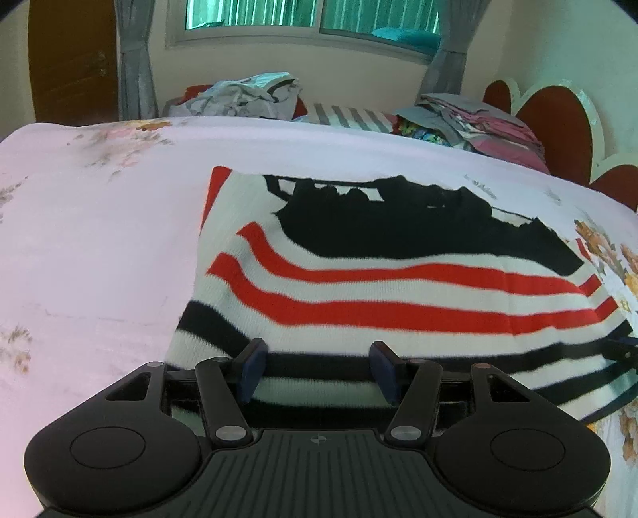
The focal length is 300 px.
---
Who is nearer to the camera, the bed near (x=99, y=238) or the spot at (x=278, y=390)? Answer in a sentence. Out of the bed near (x=99, y=238) and the spot at (x=278, y=390), closest to the camera is the spot at (x=278, y=390).
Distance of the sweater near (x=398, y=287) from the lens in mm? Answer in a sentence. The sweater near (x=398, y=287) is at a depth of 192 millimeters.
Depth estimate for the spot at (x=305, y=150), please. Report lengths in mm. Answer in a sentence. The picture puts the spot at (x=305, y=150) at a depth of 368 millimeters.
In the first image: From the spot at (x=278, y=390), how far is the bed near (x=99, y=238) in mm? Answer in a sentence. The spot at (x=278, y=390) and the bed near (x=99, y=238) sit about 214 millimeters from each other.
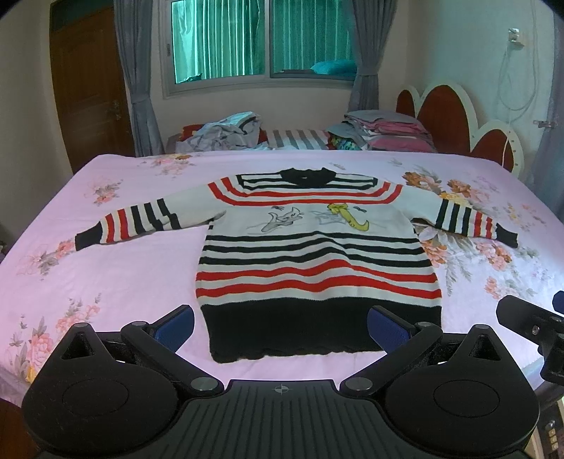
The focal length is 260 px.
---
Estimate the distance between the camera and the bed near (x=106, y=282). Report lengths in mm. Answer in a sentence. The camera is separated from the bed near (x=106, y=282) by 386 millimeters.
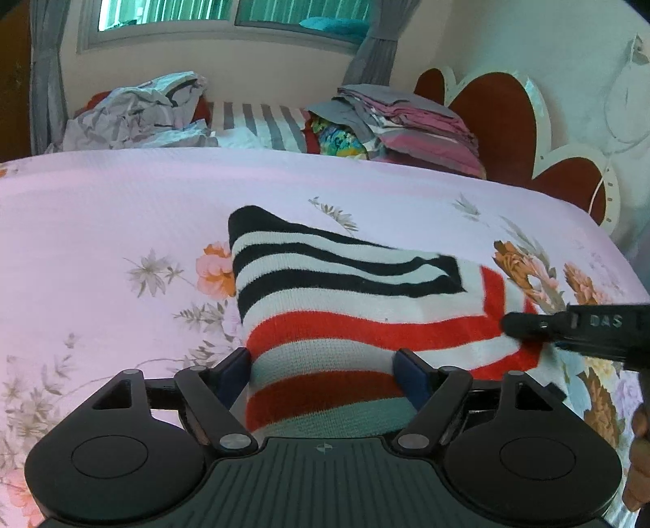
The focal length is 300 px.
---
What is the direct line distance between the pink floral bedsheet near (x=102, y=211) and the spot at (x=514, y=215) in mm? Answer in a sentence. distance from the pink floral bedsheet near (x=102, y=211) to the spot at (x=514, y=215) is roughly 610 millimeters
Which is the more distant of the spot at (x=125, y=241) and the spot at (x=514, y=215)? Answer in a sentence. Between the spot at (x=514, y=215) and the spot at (x=125, y=241), the one that lies farther from the camera is the spot at (x=514, y=215).
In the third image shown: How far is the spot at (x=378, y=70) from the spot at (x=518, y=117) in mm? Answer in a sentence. The segment joining the spot at (x=378, y=70) and the spot at (x=518, y=117) has a length of 866 millimeters.
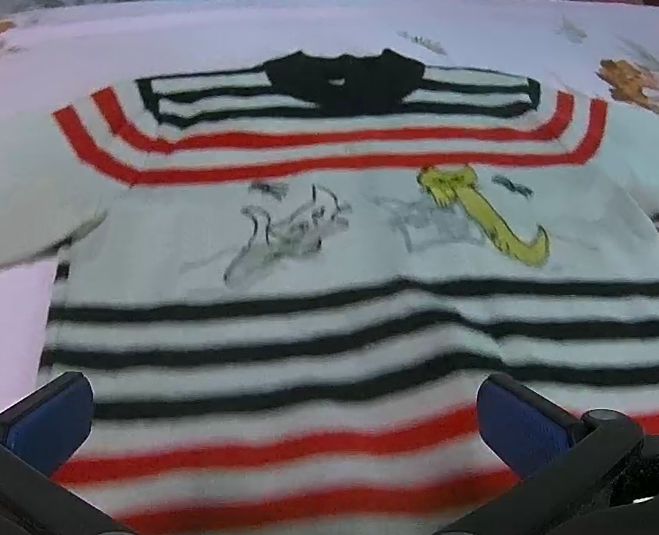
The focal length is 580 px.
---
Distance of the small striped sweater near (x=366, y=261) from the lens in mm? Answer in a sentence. In this image, the depth of the small striped sweater near (x=366, y=261) is roughly 362 millimeters.
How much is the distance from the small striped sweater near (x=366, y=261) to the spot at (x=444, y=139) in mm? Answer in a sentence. As the crow flies, the small striped sweater near (x=366, y=261) to the spot at (x=444, y=139) is 164 millimeters.
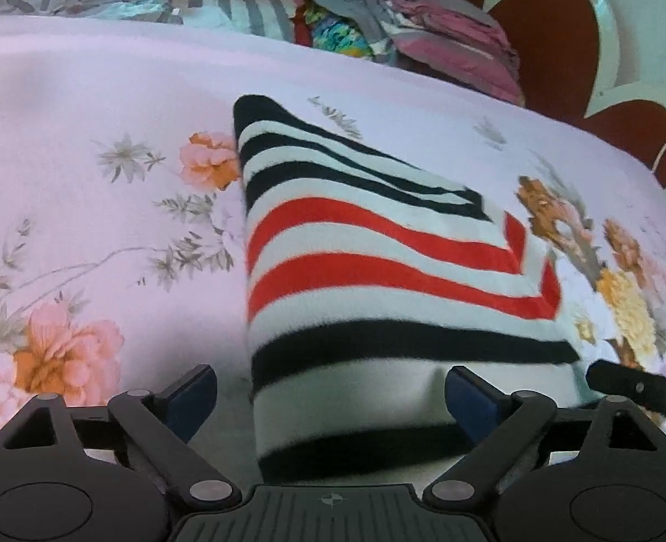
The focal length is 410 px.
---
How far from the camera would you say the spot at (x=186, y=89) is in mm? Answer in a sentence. From the lens, the spot at (x=186, y=89) is about 315 millimeters away.
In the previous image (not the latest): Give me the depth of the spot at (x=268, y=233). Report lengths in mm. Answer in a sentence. Judging by eye, the spot at (x=268, y=233) is 376 millimeters from the camera.
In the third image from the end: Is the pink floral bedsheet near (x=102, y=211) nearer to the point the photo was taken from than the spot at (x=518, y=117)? yes
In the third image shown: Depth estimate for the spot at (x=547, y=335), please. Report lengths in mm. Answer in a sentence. From where the picture was taken, the spot at (x=547, y=335) is about 182 millimeters away.
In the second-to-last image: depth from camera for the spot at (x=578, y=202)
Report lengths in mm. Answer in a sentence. From where the picture was taken, the spot at (x=578, y=202) is about 418 millimeters away.
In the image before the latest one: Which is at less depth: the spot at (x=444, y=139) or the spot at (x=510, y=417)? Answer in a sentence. When the spot at (x=444, y=139) and the spot at (x=510, y=417) are compared by distance to the camera, the closer is the spot at (x=510, y=417).
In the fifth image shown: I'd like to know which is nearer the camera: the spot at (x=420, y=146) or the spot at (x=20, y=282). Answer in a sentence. The nearer to the camera, of the spot at (x=420, y=146) and the spot at (x=20, y=282), is the spot at (x=20, y=282).
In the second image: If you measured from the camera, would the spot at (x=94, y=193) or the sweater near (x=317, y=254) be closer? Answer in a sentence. Of the spot at (x=94, y=193) and the sweater near (x=317, y=254), nearest the camera position is the sweater near (x=317, y=254).
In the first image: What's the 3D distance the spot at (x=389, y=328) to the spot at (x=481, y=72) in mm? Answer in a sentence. The spot at (x=389, y=328) and the spot at (x=481, y=72) are 2070 millimeters apart.
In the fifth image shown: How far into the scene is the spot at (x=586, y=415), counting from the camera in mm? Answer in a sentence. The camera sees the spot at (x=586, y=415) at a depth of 81 millimeters.
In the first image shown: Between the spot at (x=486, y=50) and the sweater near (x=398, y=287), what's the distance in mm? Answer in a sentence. The actual distance between the spot at (x=486, y=50) and the sweater near (x=398, y=287) is close to 2081 millimeters.
